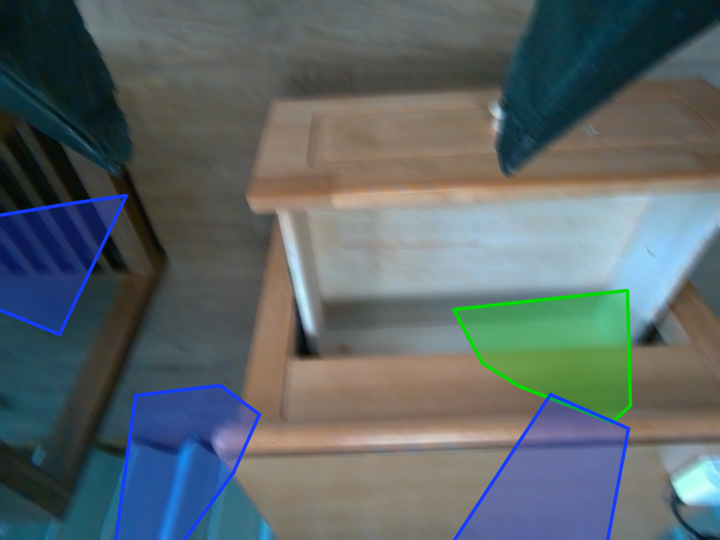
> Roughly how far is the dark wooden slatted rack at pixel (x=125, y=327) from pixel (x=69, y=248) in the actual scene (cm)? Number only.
18.9
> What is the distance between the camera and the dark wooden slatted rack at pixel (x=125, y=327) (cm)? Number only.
70.6
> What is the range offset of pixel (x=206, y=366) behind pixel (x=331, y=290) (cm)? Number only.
61.8
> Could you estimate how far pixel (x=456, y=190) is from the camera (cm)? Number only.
28.7
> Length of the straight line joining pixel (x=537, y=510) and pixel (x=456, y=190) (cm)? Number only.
36.8
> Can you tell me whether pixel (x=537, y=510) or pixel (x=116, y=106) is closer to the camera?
pixel (x=116, y=106)
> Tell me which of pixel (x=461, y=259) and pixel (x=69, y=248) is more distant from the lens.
pixel (x=69, y=248)
